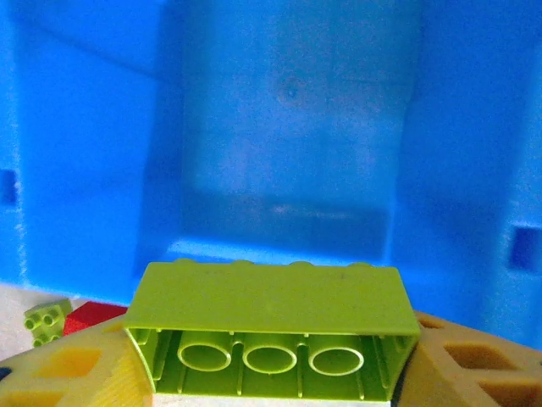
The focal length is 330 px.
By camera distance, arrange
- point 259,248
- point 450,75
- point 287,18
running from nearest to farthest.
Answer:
point 450,75 < point 287,18 < point 259,248

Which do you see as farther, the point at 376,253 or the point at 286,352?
the point at 376,253

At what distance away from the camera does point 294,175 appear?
0.617ft

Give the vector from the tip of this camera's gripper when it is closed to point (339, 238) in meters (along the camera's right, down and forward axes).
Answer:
(0.040, -0.016, 0.097)

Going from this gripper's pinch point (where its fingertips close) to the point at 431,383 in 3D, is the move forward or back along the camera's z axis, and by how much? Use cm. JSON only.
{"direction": "back", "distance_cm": 2.5}

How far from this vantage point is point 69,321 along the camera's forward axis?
0.657 feet

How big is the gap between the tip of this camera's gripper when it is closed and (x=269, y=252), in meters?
0.10

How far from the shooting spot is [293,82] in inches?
7.07

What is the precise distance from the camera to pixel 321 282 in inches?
3.17

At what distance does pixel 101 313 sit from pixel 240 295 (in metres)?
0.17

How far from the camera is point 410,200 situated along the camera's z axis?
174mm

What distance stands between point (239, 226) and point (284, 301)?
4.87 inches

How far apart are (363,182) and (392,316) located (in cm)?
11.8

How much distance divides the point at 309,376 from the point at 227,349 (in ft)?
0.09

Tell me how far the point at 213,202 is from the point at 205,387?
0.12 metres

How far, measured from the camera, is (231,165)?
7.57 inches

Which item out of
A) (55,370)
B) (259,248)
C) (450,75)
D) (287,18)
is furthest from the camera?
(259,248)

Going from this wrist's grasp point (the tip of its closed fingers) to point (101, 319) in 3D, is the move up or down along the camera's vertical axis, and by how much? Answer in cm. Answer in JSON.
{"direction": "down", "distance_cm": 3.6}

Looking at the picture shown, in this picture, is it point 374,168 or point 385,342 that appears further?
point 374,168

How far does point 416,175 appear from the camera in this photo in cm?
17.1

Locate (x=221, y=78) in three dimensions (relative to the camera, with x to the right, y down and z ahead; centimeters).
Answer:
(-2.5, -7.0, 18.5)

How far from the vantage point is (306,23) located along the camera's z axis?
0.17 metres

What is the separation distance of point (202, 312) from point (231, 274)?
0.042ft

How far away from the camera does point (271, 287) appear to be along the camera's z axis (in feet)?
0.26

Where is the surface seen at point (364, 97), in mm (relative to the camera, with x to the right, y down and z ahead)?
(51, -56, 175)

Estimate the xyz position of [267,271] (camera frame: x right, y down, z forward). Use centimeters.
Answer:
(0.0, 1.7, 8.4)

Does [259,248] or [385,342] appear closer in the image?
[385,342]
